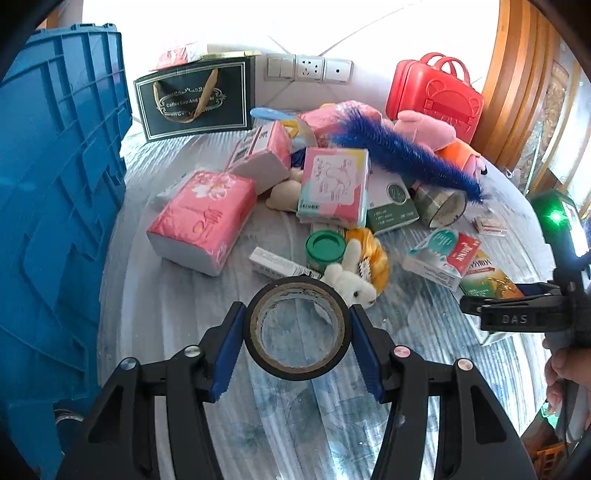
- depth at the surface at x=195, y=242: 20 cm
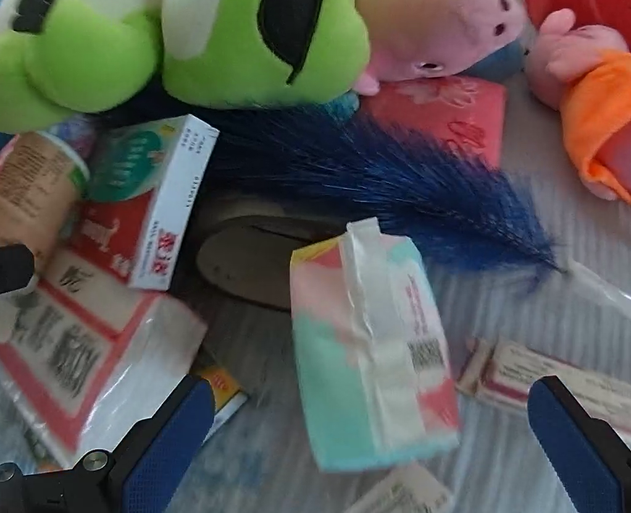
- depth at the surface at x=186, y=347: 17 cm
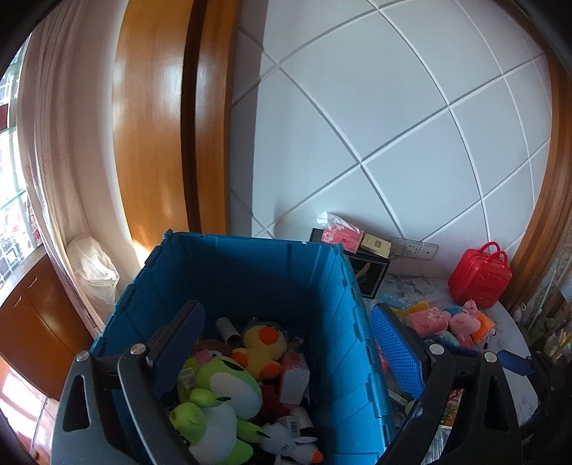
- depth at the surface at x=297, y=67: 52 cm
